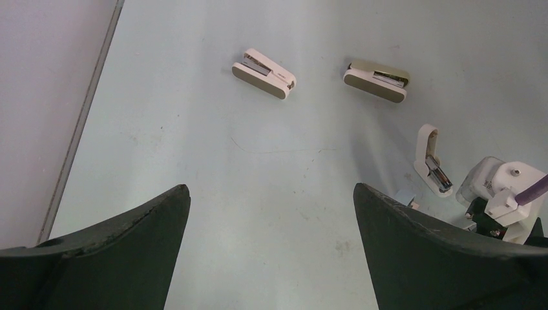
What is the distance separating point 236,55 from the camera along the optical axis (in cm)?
49.2

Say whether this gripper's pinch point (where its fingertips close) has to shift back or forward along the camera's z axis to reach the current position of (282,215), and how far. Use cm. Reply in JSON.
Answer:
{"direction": "forward", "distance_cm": 23.7}

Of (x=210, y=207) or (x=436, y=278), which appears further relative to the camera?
(x=210, y=207)

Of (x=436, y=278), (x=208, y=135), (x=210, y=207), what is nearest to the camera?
(x=436, y=278)

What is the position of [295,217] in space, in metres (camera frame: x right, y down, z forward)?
(0.027, 0.086, 0.385)

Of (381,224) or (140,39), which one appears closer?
(381,224)

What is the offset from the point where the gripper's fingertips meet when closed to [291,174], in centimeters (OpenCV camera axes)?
(2.5, 0.9, 26.1)

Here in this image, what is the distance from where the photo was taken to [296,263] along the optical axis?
362mm

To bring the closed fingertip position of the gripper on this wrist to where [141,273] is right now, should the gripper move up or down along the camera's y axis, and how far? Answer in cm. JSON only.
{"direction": "down", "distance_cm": 2.3}

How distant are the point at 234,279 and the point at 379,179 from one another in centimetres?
24.8

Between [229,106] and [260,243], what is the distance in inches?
8.69

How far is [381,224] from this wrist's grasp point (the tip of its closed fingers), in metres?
0.060

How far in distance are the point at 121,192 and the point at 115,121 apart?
0.389 feet

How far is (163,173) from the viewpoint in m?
0.403

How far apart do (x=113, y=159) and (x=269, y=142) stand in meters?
0.233

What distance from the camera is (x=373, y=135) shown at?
0.441 m

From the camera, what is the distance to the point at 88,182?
39.4 centimetres

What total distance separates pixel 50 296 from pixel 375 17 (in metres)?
0.623

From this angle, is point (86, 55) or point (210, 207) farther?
point (86, 55)

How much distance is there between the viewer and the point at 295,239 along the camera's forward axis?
37.4cm

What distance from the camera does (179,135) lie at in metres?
0.428

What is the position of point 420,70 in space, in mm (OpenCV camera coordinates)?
(260, -154, 496)

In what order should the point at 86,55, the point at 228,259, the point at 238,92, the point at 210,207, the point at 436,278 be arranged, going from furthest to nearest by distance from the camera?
the point at 86,55 > the point at 238,92 > the point at 210,207 > the point at 228,259 > the point at 436,278

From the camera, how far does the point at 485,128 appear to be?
454 millimetres

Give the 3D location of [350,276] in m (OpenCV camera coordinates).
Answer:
(0.097, 0.156, 0.359)

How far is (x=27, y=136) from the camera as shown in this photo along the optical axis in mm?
378

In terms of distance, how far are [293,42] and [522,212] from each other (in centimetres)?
42.9
